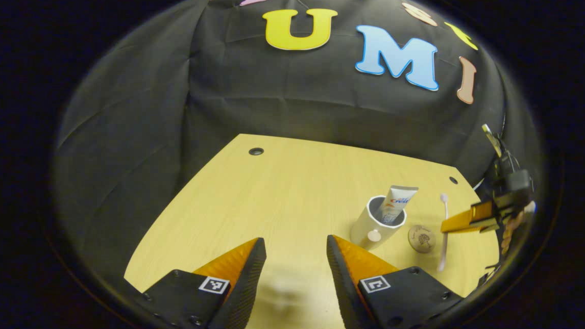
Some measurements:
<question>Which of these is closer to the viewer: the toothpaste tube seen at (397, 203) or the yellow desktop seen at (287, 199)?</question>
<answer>The toothpaste tube.</answer>
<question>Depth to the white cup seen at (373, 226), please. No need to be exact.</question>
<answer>239mm.</answer>
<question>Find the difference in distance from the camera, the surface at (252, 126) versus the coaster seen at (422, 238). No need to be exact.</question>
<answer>503mm.</answer>
